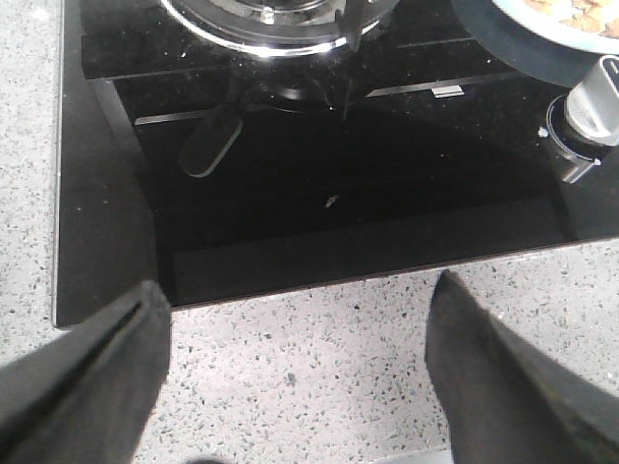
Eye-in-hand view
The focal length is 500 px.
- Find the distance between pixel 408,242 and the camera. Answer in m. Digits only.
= 0.273
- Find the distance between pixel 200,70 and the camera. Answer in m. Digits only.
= 0.313
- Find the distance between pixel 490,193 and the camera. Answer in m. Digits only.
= 0.288
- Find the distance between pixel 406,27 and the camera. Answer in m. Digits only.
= 0.337
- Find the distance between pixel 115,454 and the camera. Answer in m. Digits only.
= 0.091
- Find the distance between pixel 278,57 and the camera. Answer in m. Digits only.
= 0.320
